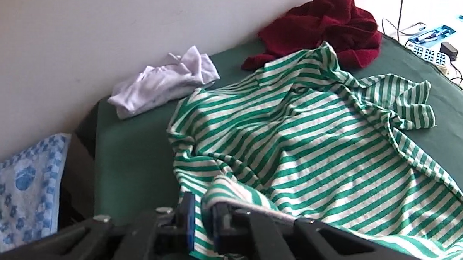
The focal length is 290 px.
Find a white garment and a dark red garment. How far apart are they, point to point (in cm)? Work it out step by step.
White garment: pixel (191, 70), depth ≈ 65.0 cm
Dark red garment: pixel (331, 18), depth ≈ 62.3 cm
Gap in the image plane ≈ 37.0 cm
Depth gap = 65.0 - 62.3 = 2.7 cm
Distance = √(gap in the image plane² + depth gap²) = √(37.0² + 2.7²) = 37.1 cm
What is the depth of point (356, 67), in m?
0.561
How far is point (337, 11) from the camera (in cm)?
63.7
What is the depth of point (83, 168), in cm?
86.5
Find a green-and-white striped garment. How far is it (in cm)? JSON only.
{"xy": [299, 138], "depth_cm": 43.0}
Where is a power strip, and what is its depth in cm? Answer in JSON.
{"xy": [436, 58], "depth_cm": 62.5}
